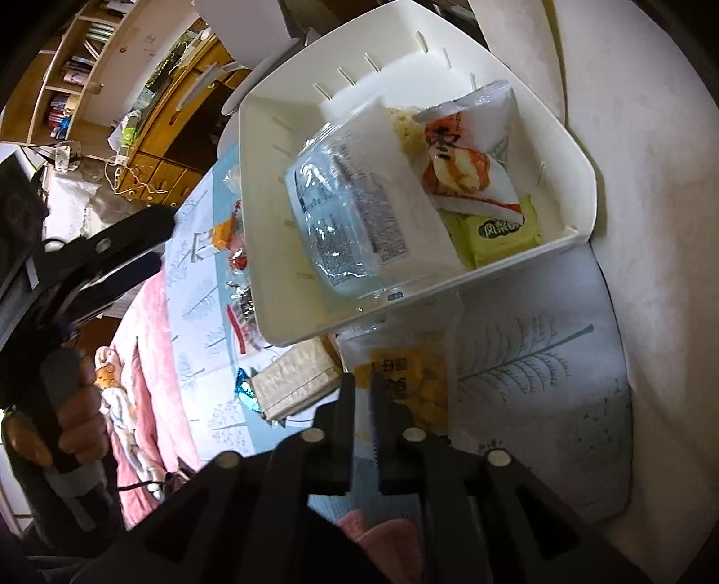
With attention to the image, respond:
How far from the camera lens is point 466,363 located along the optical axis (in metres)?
0.21

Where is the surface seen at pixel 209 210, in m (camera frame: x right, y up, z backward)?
(-0.269, 0.175, -0.415)

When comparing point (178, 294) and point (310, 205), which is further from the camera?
point (178, 294)

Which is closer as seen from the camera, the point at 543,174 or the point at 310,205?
the point at 543,174

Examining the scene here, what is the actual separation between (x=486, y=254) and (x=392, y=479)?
0.568 feet

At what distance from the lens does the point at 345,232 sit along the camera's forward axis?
0.21 meters

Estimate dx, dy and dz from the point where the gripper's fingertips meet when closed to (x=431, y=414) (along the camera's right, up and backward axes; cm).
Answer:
(4.7, -3.7, -4.8)

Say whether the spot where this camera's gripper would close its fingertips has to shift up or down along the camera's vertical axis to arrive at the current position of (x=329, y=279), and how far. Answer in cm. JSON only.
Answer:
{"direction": "up", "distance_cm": 6.0}

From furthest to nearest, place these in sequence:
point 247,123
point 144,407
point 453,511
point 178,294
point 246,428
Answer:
1. point 144,407
2. point 178,294
3. point 246,428
4. point 247,123
5. point 453,511

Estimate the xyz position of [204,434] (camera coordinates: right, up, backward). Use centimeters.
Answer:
(-28.4, -22.9, -40.6)

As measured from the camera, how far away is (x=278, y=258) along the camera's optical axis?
229 millimetres

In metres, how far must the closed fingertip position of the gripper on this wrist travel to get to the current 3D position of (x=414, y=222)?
0.12

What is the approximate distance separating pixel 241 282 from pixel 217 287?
6.4cm

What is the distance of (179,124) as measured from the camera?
2.645ft

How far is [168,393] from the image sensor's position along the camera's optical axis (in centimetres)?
76.9

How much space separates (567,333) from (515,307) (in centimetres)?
4.9

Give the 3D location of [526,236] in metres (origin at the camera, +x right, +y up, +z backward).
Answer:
(0.123, 0.054, -0.173)

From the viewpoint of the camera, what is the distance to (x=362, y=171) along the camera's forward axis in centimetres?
18.9

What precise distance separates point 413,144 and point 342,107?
157 mm

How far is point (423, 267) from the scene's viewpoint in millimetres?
185

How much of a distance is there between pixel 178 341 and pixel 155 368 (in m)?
0.60

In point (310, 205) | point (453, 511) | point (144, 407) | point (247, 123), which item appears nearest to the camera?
point (453, 511)

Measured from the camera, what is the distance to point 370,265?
20.1cm

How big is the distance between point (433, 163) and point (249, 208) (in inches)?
6.14

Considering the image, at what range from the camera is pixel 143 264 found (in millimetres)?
162

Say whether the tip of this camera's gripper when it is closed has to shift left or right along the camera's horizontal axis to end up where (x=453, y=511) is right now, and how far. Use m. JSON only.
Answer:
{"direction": "right", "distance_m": 0.020}

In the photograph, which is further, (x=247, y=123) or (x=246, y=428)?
(x=246, y=428)
